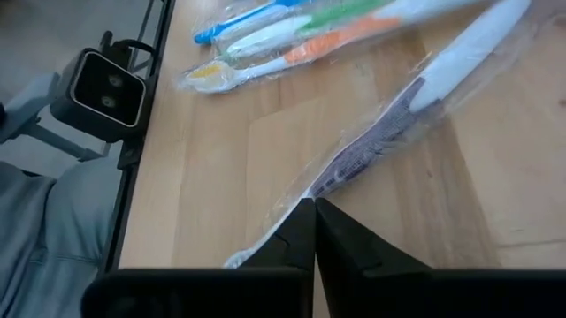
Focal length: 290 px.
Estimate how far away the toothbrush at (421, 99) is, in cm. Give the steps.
Real span ≈ 1.3 cm
Endpoints: (408, 86), (432, 110)
Span in the image = sqrt((432 - 408)^2 + (110 - 86)^2) = 34 px
Depth = focal length * real span / span in the image = 290 * 1.3 / 34 = 11.1 cm
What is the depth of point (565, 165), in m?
0.086
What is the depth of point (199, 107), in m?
0.187
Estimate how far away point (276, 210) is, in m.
0.129
